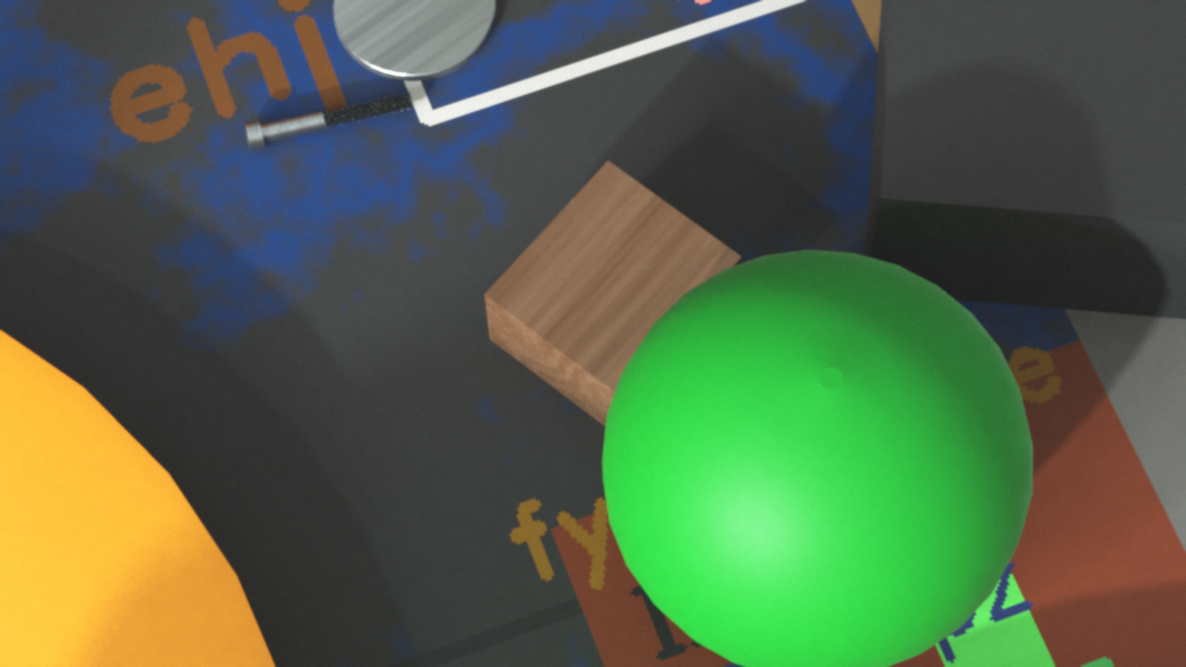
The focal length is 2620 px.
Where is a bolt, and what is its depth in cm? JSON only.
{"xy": [321, 120], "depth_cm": 39.8}
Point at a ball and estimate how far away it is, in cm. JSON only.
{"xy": [817, 462], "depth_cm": 31.9}
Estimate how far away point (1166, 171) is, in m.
0.363
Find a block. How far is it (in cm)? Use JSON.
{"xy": [599, 285], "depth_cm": 37.3}
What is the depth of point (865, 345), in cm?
32.4
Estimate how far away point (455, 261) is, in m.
0.392
